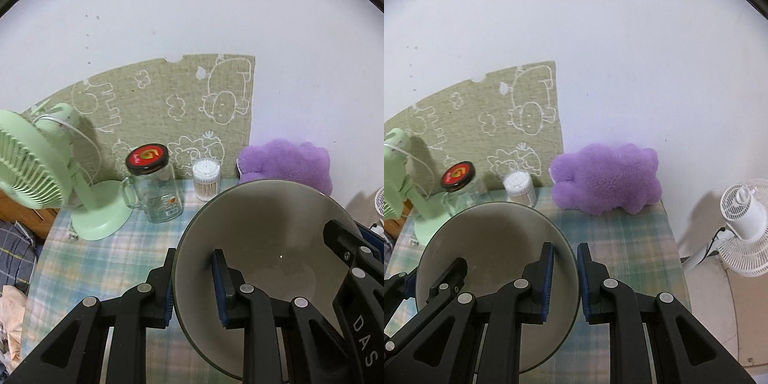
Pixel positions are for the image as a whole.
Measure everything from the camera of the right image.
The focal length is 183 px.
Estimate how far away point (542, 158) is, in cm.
38.4
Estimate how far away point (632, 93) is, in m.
0.268
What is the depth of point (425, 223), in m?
0.361
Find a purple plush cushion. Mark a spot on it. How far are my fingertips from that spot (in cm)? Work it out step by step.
Where the fingertips would meet: pixel (565, 252), depth: about 12.9 cm
Purple plush cushion: pixel (604, 180), depth: about 31.2 cm
Ahead = object depth - fingertip depth = 31.2 - 12.9 = 18.3 cm
Right of the fingertips: about 7.0 cm
Down from the fingertips: about -7.4 cm
Distance = sqrt(ahead^2 + right^2 + down^2) = sqrt(18.3^2 + 7.0^2 + (-7.4)^2) = 20.9 cm
